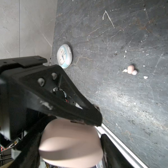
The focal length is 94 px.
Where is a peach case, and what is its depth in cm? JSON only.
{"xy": [70, 143], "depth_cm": 7.9}
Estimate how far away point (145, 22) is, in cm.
22.9
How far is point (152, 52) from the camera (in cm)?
22.3
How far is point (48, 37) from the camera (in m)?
0.66
